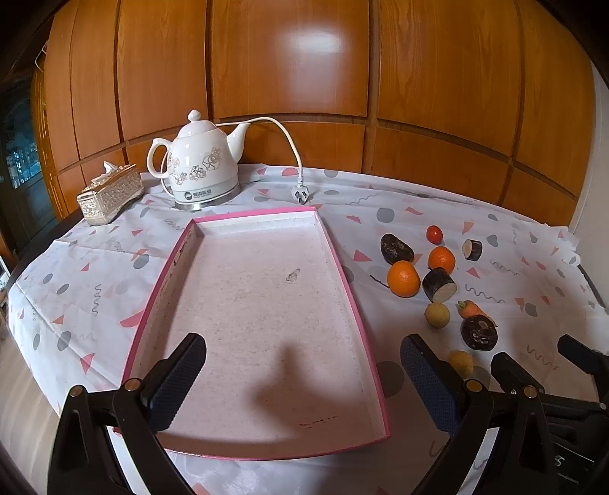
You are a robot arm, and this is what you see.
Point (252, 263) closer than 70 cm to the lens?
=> Yes
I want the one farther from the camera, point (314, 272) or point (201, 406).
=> point (314, 272)
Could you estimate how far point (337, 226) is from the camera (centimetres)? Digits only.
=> 35.6
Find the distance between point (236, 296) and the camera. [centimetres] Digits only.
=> 23.6
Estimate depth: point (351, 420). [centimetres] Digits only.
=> 13.9
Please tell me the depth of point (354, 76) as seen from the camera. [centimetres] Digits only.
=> 36.2
